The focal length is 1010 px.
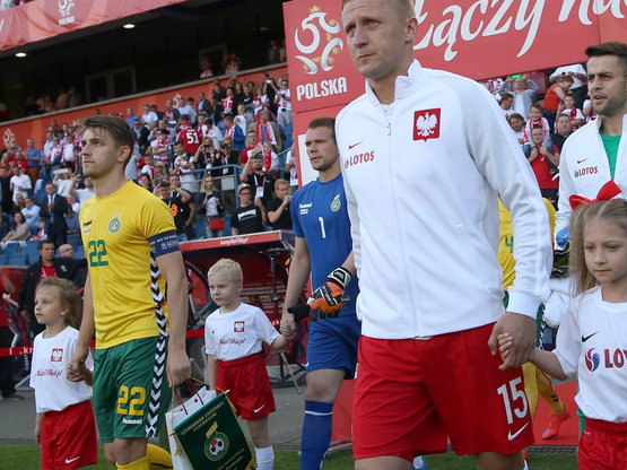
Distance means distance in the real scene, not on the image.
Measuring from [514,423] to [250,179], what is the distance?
1368cm

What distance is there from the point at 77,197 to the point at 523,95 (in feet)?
42.2

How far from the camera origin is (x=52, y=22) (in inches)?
1181

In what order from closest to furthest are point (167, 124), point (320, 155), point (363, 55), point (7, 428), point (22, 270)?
point (363, 55) < point (320, 155) < point (7, 428) < point (22, 270) < point (167, 124)

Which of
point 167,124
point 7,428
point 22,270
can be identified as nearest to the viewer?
point 7,428

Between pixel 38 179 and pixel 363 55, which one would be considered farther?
pixel 38 179

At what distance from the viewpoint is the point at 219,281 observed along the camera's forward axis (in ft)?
22.4

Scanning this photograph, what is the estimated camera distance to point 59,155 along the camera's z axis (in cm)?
2692

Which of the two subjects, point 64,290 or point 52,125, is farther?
point 52,125

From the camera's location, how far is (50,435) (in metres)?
5.65

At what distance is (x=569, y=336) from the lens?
3.29m

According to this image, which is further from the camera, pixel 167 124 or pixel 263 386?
pixel 167 124

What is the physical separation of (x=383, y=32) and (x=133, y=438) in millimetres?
2480

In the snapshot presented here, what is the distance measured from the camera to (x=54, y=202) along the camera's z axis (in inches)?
871

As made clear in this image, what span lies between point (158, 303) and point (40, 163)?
976 inches

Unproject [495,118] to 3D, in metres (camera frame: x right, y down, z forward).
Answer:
(0.57, -0.37, 3.15)

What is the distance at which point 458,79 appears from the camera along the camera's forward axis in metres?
3.19

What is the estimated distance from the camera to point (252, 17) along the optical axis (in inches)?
1171

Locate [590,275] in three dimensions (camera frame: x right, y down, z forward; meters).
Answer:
(0.93, 0.13, 3.34)

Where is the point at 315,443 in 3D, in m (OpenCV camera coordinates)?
(0.01, 1.18, 5.74)

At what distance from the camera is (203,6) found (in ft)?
96.9

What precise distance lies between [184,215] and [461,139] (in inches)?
572

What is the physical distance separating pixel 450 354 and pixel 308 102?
19.2ft
